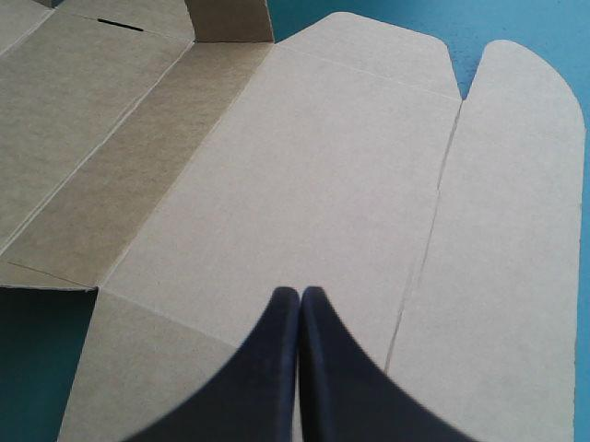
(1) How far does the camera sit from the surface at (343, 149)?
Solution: About 0.376 metres from the camera.
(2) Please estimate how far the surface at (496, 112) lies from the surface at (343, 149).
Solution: Close to 0.143 metres.
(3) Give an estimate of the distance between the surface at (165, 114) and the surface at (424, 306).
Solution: approx 0.266 metres
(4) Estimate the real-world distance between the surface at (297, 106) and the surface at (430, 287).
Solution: I'd say 0.198 metres.
